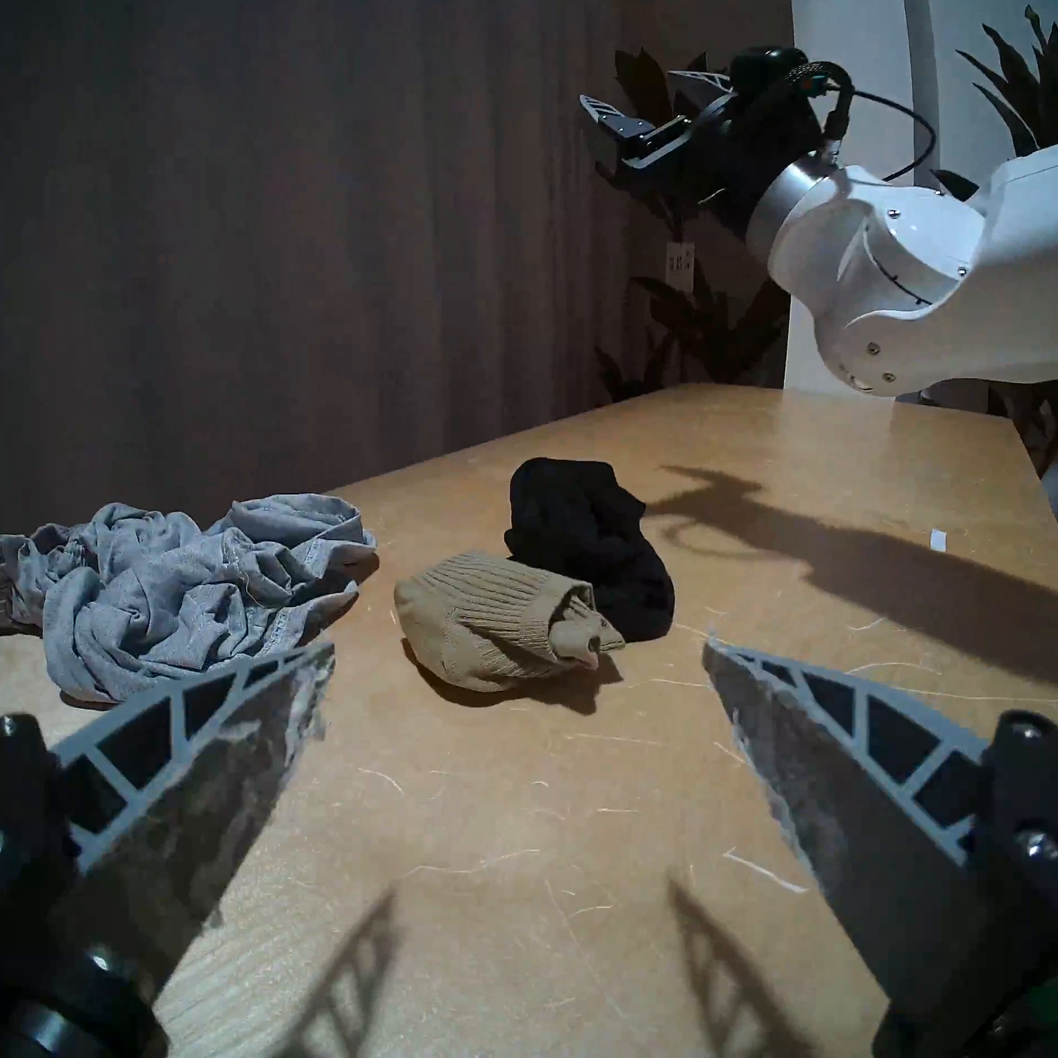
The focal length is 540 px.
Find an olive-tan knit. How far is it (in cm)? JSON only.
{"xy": [487, 621], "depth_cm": 24.1}
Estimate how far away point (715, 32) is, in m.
1.366
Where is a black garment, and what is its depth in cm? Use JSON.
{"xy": [576, 522], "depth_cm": 30.7}
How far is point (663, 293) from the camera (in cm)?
140.2
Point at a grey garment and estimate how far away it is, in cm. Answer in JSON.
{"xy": [135, 598], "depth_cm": 25.1}
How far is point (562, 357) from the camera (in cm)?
152.5
